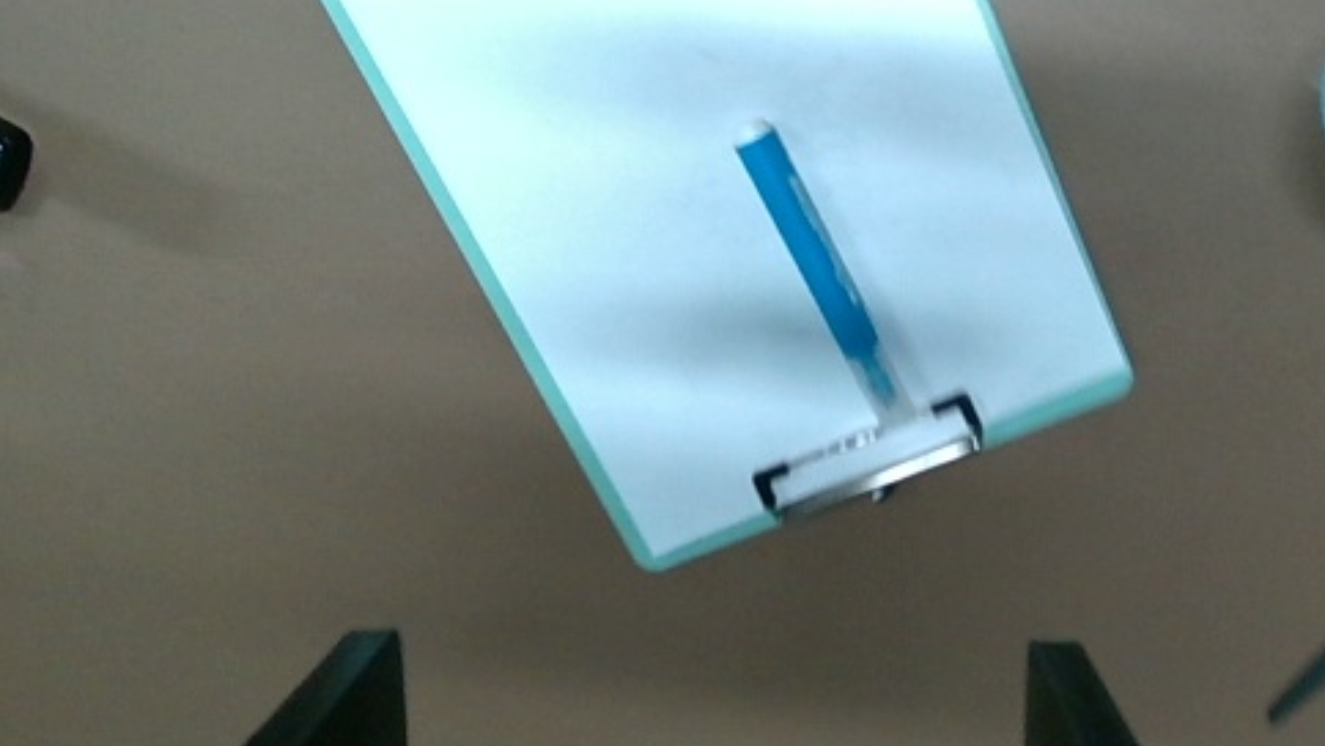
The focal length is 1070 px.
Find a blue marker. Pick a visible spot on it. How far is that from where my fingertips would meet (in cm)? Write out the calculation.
Where the fingertips would meet: at (724, 665), depth ≈ 16.4 cm
Blue marker: at (766, 157), depth ≈ 38.9 cm
Ahead = object depth − fingertip depth = 38.9 − 16.4 = 22.5 cm
Right of the fingertips ≈ 0.1 cm
Down from the fingertips ≈ -10.4 cm
Total distance = √(ahead² + right² + down²) = √(22.5² + 0.1² + (-10.4)²) = 24.8 cm
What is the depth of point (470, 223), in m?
0.41
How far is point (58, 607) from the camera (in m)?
0.48
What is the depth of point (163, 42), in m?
0.40
